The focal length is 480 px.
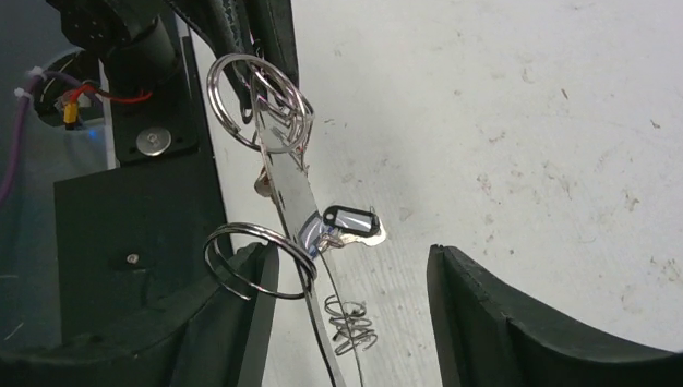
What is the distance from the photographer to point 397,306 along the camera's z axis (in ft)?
1.219

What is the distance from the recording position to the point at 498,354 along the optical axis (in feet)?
0.258

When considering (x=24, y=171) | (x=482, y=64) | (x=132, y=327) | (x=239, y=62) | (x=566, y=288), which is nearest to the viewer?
(x=132, y=327)

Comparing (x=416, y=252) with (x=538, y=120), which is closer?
(x=416, y=252)

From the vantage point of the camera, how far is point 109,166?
0.419 metres

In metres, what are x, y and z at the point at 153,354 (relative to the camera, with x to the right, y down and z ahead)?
(-0.026, 0.022, 0.066)

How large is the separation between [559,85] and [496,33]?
0.087m

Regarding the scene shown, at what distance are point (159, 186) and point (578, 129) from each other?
0.390 meters

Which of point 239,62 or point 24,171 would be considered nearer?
point 239,62

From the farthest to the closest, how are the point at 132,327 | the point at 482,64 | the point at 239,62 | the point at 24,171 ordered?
1. the point at 482,64
2. the point at 24,171
3. the point at 239,62
4. the point at 132,327

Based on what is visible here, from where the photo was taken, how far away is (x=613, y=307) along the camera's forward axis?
37.4 cm

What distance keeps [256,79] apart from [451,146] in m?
0.339

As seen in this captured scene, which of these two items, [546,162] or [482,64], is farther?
[482,64]

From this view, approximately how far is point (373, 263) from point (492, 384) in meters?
0.306

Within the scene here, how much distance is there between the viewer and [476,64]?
478mm

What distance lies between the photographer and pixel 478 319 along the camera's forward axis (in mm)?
91

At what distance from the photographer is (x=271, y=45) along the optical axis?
123 millimetres

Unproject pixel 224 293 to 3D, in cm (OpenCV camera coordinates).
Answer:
(-2.4, 2.1, 10.0)

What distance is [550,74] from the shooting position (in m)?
0.474

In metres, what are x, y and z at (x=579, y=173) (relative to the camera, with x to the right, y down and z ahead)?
(0.220, -0.018, 0.426)

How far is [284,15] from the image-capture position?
0.122 metres

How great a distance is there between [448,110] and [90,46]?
12.30 inches

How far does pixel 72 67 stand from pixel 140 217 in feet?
0.599
